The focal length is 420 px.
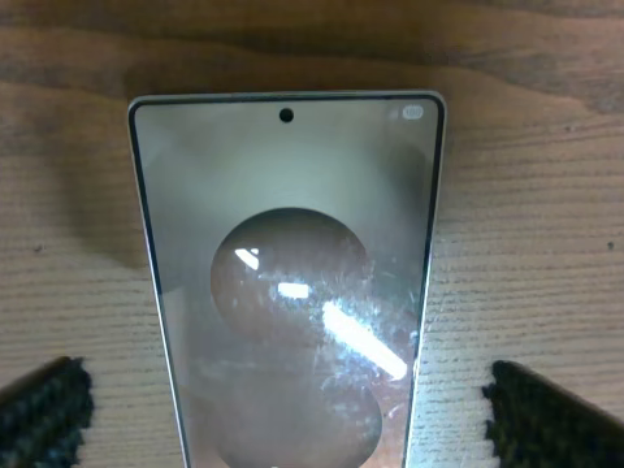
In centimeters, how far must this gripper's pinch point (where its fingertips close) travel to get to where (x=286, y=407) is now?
5.4

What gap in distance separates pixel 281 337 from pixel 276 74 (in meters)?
0.08

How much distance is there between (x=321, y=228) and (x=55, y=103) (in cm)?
7.6

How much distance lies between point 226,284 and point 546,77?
0.339 feet

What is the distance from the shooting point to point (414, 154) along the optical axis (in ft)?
0.37

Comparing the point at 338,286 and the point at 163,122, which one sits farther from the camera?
the point at 338,286

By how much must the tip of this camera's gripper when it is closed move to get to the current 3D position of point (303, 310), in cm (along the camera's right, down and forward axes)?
(0.2, -1.1, 3.3)

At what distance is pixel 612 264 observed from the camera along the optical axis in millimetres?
135

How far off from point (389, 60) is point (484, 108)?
0.03m

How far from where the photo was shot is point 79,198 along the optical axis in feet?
0.37

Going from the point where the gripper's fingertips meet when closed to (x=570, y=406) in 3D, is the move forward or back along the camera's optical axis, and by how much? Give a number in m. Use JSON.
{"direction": "back", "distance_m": 0.020}

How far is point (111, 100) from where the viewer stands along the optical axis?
10.5 cm

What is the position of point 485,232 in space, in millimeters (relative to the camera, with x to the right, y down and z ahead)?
(51, -1, 127)

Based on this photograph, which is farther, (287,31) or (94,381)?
(94,381)

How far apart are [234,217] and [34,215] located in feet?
0.19

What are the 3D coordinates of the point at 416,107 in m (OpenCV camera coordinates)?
(0.026, -0.032, 0.107)

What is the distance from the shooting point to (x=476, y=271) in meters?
0.13

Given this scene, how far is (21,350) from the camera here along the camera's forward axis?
13.0 cm

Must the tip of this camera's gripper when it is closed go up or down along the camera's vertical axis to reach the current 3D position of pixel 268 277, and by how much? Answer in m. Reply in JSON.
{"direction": "up", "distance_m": 0.021}

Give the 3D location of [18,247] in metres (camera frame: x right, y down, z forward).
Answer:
(-0.085, 0.004, 0.118)

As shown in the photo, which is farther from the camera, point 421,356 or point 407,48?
point 421,356

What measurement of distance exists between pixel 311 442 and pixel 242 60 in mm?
129

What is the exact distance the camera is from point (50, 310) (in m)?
0.13

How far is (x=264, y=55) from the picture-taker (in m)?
0.10

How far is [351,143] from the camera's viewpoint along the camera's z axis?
0.358ft
